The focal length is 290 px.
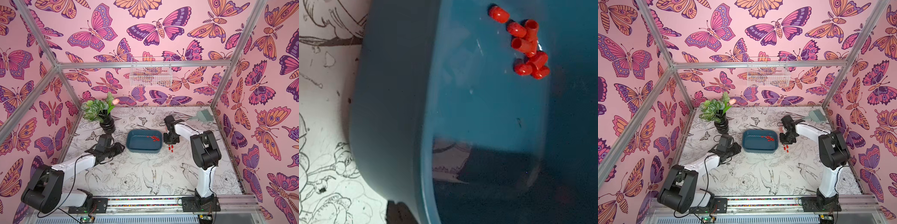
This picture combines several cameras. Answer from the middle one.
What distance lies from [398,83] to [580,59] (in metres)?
0.225

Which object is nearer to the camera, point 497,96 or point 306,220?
point 306,220

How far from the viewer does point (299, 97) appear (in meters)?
0.132

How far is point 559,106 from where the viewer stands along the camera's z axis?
31.2cm

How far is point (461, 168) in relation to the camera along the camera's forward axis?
239 millimetres

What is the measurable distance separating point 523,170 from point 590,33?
12.3 cm

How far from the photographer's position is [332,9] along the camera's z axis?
0.140m

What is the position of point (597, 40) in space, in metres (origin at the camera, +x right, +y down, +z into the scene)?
(0.115, -0.059, 0.291)

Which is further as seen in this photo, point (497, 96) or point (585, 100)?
point (585, 100)

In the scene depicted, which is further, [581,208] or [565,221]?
[581,208]

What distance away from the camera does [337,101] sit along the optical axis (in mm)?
150

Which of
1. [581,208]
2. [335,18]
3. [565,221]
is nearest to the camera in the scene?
[335,18]

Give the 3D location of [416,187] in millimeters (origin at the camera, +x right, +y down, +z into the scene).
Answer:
(-12, 23, 105)

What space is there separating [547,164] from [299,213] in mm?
233

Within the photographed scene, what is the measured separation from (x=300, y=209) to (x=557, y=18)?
24.8 centimetres

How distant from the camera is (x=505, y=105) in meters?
0.280

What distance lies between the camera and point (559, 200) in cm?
29.1

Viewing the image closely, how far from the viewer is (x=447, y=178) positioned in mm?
226

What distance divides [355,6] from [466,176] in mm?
147

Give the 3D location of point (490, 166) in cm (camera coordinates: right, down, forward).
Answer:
(2.8, 3.9, 26.9)

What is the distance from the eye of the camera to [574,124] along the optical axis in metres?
0.305

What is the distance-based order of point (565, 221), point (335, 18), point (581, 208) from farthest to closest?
point (581, 208), point (565, 221), point (335, 18)

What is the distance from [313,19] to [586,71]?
242 mm
